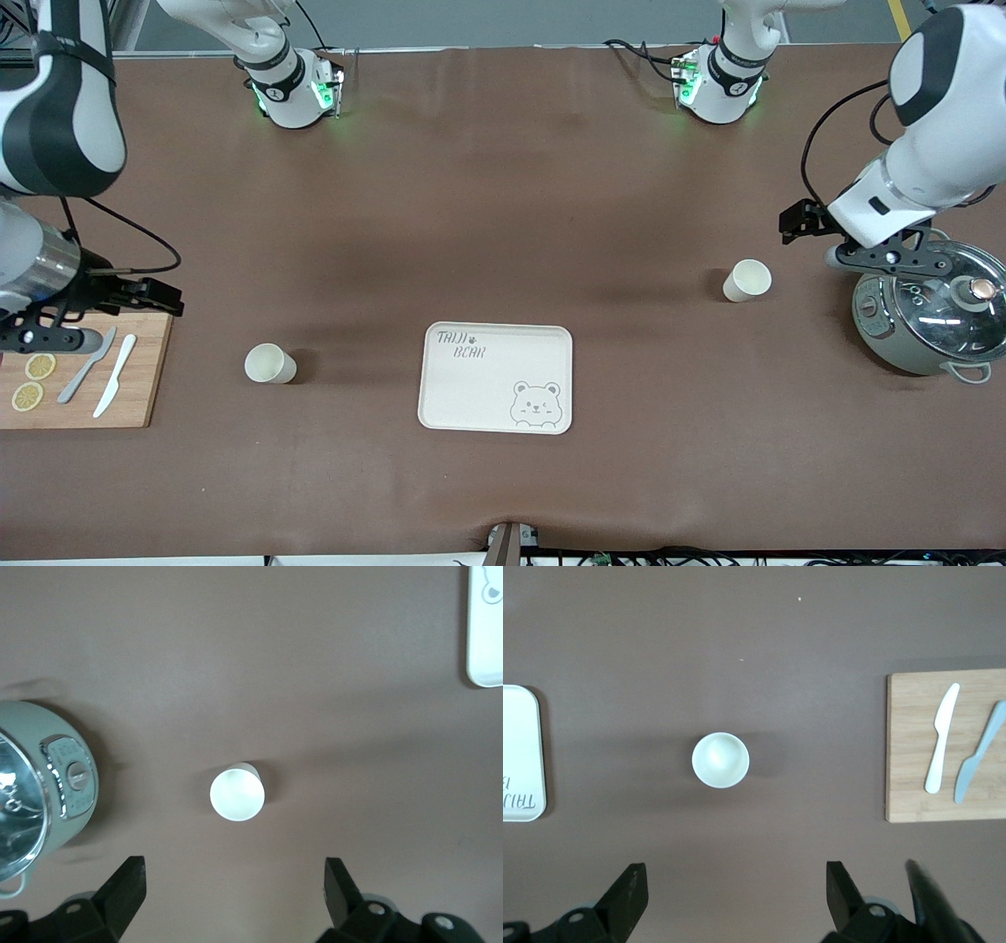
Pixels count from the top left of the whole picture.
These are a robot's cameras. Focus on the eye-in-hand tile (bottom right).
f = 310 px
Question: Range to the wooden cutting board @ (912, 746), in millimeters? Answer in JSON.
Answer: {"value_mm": 477}

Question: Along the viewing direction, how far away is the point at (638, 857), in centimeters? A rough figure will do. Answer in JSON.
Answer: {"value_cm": 51}

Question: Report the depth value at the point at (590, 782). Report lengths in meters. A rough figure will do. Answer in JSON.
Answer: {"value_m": 0.50}

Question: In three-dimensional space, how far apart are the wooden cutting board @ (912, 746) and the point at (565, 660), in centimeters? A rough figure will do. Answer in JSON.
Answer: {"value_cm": 56}

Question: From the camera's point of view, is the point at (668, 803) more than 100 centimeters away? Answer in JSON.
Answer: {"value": false}

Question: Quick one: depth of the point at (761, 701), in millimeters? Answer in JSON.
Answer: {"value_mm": 481}

